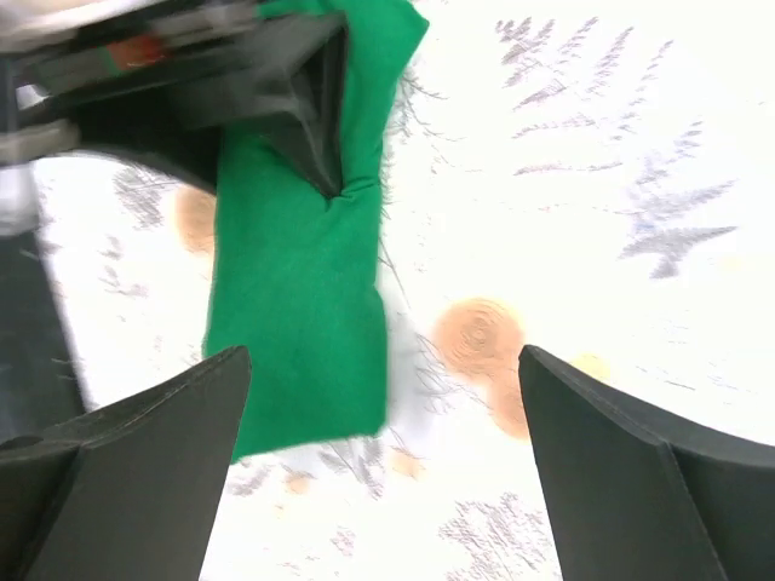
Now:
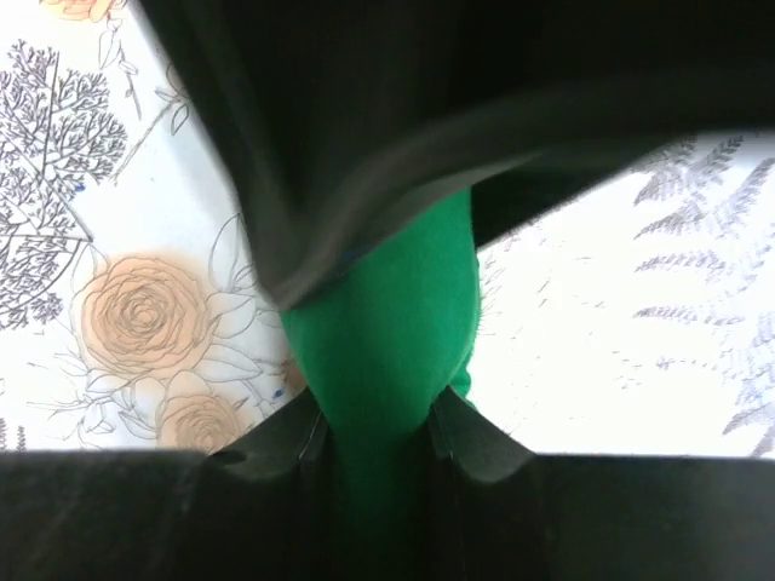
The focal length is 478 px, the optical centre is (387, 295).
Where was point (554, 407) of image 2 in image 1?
[456, 248]
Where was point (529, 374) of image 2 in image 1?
[433, 225]
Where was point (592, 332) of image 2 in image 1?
[481, 188]
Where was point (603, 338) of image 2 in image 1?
[491, 192]
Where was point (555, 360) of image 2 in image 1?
[452, 213]
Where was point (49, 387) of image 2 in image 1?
[160, 260]
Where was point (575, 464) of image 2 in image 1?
on the gripper
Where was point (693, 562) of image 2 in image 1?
on the gripper
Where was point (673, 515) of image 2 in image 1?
on the gripper
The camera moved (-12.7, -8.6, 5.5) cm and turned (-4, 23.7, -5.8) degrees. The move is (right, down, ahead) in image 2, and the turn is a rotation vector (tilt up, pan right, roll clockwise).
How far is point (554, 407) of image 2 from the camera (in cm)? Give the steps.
Match in image 1: (456, 248)
Lens distortion: small
Corrected for the turn = (456, 248) rotated by (4, -23.7, 5.8) degrees = (261, 209)
Shift in x = 261 − 554 = -293 px
Pixels from centre = 261 − 387 = -126 px
Depth = (focal length × move right − pixels from centre × move ahead) ÷ shift = (478 × (-12.7) − (-126) × 5.5) ÷ (-293) = (-6070.6 − (-693)) ÷ (-293) = -5377.6 ÷ (-293) = 18.4 cm
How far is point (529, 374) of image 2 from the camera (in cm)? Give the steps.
Match in image 1: (433, 225)
Lens distortion: small
Corrected for the turn = (433, 225) rotated by (4, -23.7, 5.8) degrees = (239, 181)
Shift in x = 239 − 529 = -290 px
Pixels from centre = 239 − 387 = -148 px
Depth = (focal length × move right − pixels from centre × move ahead) ÷ shift = (478 × (-12.7) − (-148) × 5.5) ÷ (-290) = (-6070.6 − (-814)) ÷ (-290) = -5256.6 ÷ (-290) = 18.1 cm
